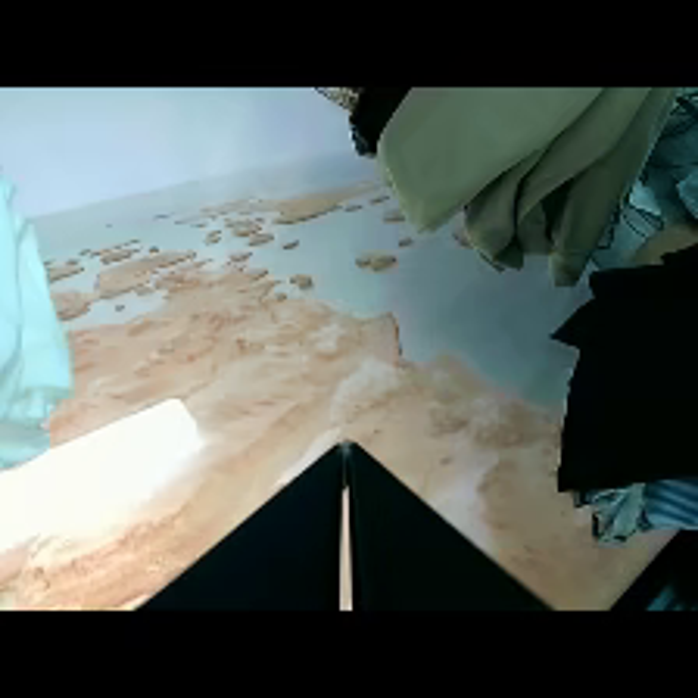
What's the z-distance of the spot at (26, 375) from the camera in cm?
58
Need depth of the spot at (29, 559) from the camera. Report lengths in cm.
60
What's the distance between the spot at (172, 515) and the spot at (590, 518) in cm?
50
Give me the range from the camera to the spot at (525, 132). Report lengths in cm.
83
